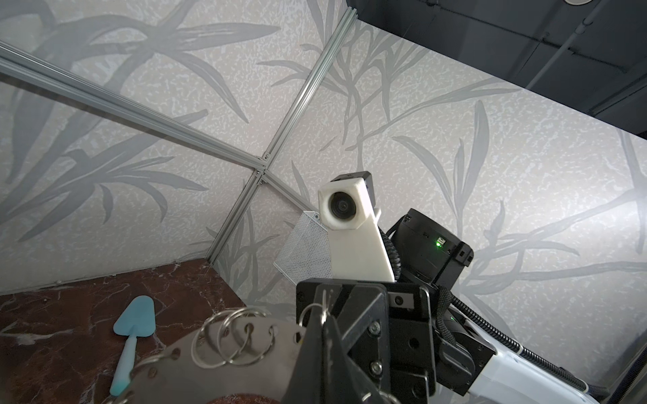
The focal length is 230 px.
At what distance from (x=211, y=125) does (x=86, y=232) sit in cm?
34.4

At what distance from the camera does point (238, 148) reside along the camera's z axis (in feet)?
2.272

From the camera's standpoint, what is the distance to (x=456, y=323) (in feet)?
0.786

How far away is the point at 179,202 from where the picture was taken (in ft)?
2.084

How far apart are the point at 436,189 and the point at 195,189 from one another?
689 millimetres

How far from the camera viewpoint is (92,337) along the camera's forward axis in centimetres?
43.2

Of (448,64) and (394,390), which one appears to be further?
(448,64)

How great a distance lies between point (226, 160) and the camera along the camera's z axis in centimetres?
68.7

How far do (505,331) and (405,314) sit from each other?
23.87 inches

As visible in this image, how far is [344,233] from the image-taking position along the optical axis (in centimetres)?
17.6

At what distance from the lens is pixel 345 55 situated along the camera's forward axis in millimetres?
764

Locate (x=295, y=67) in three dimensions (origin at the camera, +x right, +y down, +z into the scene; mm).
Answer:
(-85, -388, 703)

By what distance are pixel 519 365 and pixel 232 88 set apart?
69.5 cm

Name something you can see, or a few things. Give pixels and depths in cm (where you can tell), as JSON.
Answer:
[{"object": "keyring", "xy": [208, 366]}, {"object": "teal spatula", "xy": [131, 325], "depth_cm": 47.6}]

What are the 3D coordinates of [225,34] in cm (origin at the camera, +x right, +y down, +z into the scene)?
(-21.1, -34.2, 49.7)

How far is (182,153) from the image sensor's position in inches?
22.30

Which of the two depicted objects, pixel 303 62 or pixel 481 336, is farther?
pixel 303 62

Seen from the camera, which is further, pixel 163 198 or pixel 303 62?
pixel 303 62
